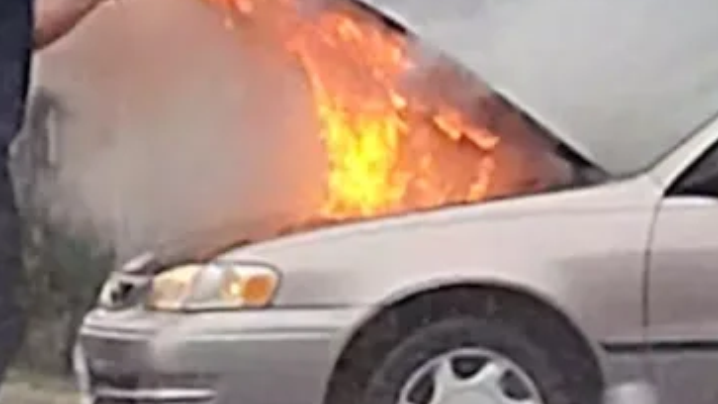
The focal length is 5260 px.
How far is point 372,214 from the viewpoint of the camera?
1451 centimetres

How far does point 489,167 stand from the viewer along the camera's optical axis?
1472 cm

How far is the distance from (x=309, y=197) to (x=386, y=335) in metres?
1.61

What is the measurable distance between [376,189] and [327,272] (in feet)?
3.95

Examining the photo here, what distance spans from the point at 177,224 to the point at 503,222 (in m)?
3.26

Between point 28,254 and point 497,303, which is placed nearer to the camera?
point 497,303

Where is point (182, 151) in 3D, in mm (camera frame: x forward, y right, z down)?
(16448, -551, -158)

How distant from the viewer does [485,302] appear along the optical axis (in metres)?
13.7

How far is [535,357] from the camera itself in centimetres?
1367

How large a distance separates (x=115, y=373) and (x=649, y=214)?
1.53 meters

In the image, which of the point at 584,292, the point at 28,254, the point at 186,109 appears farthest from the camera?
the point at 28,254

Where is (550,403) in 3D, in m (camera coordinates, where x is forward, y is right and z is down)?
(13.72, 0.50, 0.52)

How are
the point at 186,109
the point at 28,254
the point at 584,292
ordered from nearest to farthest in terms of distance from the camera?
the point at 584,292, the point at 186,109, the point at 28,254

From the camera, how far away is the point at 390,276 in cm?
1370

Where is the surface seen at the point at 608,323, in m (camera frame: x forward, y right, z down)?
(13.68, 0.65, 0.32)

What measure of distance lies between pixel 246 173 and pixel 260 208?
303 millimetres

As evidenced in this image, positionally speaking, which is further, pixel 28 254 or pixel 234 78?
pixel 28 254

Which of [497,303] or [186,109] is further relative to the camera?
[186,109]

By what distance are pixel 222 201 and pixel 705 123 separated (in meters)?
2.75

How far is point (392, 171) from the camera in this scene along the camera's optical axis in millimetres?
14925

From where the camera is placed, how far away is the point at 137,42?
641 inches

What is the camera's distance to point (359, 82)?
15.1m

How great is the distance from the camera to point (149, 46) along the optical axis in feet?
53.2
